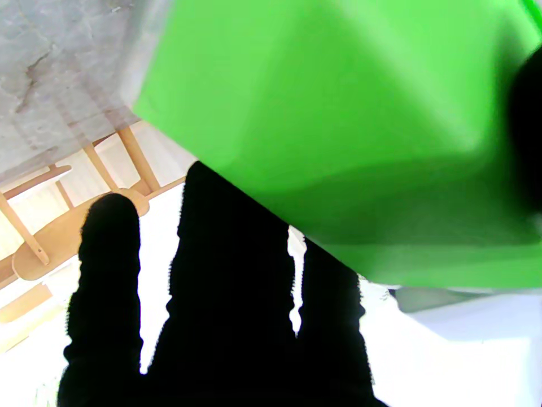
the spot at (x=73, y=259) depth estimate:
0.38 metres
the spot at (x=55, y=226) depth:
0.39 metres
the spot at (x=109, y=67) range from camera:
0.26 metres
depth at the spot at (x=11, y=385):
0.33 metres
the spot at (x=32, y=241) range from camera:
0.38 metres
